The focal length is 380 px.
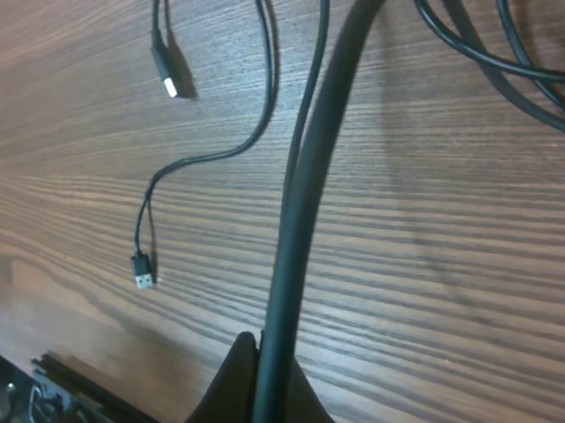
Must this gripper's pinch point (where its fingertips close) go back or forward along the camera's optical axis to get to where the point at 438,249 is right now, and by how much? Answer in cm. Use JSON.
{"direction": "forward", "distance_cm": 9.1}

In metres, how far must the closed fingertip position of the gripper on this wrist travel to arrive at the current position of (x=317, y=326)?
0.144

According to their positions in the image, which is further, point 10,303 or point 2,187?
point 10,303

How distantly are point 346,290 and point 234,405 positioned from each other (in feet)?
0.540

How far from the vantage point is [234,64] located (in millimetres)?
231

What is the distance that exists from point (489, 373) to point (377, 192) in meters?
0.100

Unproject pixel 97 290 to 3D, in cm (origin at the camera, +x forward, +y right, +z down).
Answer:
(37.2, -18.6, 8.0)

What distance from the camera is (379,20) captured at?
181mm

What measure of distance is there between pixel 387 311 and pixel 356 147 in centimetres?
8.8

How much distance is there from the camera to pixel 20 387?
176.2 cm

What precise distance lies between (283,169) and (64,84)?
0.822 feet

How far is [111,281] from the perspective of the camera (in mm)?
353

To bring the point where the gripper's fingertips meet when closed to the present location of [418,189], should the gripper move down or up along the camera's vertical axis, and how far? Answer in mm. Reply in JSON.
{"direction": "up", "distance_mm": 45}

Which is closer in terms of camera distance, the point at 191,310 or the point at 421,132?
the point at 421,132

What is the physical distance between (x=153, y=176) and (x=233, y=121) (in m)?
0.092

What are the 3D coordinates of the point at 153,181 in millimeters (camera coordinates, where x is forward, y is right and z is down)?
(293, -101, -23)

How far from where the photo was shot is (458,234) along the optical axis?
0.179 metres

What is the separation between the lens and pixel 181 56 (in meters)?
0.254

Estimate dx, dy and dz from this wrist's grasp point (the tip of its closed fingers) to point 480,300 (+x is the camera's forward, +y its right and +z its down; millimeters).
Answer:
(84, 96, 6)

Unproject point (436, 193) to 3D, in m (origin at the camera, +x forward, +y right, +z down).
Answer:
(0.182, 0.071, -0.009)

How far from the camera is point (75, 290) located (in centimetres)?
39.9

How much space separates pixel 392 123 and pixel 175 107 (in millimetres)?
154

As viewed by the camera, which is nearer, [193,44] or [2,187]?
[193,44]

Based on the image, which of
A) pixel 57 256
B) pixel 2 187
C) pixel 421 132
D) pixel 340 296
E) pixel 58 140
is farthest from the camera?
pixel 2 187

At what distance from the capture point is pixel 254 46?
0.221m

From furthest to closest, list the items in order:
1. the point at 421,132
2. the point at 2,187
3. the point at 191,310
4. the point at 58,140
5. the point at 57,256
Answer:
the point at 2,187 → the point at 57,256 → the point at 58,140 → the point at 191,310 → the point at 421,132

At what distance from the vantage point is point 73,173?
0.357 m
